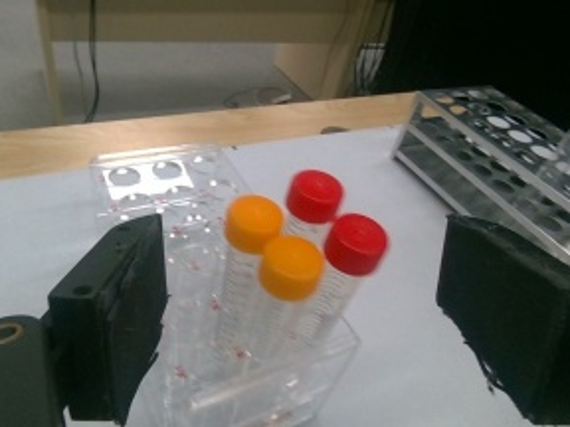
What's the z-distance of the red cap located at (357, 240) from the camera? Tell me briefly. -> Depth: 143 mm.
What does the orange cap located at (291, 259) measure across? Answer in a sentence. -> I'd put it at 20 mm.
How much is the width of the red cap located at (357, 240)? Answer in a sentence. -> It measures about 19 mm.
